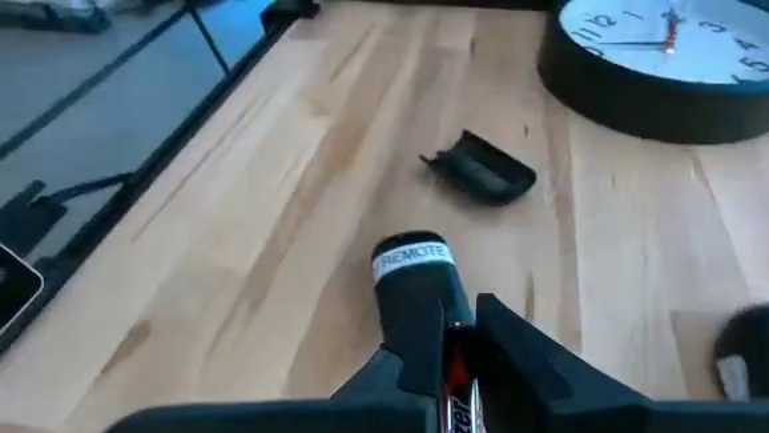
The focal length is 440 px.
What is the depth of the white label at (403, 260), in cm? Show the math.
True span ≈ 3.9 cm
Edges: (372, 267), (449, 250)
Apparent span = √((449 - 372)² + (267 - 250)²) = 79 px
Depth = focal length · true span / apparent span = 440 · 3.9 / 79 = 21.7 cm
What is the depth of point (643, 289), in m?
0.224
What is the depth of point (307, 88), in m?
0.353
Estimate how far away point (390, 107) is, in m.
0.333
